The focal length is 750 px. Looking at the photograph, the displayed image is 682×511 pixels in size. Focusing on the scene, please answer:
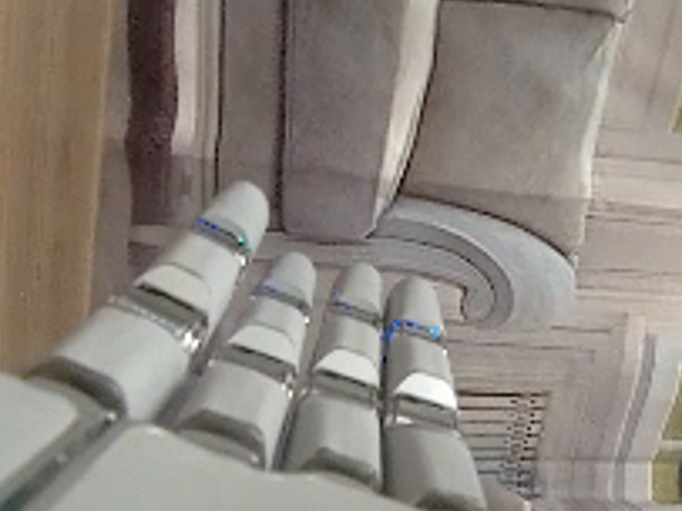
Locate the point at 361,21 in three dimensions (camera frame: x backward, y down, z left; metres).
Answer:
(-0.608, -0.169, -0.021)

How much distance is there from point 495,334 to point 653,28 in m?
0.267

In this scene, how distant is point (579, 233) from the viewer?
2.066 feet

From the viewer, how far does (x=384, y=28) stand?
0.607 meters

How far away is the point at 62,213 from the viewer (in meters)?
0.560

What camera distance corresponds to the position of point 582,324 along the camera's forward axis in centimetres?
63.8

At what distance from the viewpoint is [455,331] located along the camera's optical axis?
2.106ft

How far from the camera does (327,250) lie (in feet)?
2.093

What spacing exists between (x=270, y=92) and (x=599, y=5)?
0.889 feet

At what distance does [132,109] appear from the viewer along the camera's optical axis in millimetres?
636

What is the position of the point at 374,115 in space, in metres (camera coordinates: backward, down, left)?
(-0.624, -0.104, -0.032)

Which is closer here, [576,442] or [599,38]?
[599,38]

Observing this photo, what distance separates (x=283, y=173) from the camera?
63.5 cm

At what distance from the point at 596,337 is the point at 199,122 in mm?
375

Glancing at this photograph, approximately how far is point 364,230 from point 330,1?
16.8cm

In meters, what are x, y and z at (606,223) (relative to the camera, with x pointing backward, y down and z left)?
(-0.629, -0.026, -0.235)

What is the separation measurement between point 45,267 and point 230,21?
22.0 centimetres

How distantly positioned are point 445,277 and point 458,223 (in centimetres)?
4.4

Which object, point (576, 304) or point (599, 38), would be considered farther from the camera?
point (576, 304)

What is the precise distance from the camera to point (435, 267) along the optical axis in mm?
634
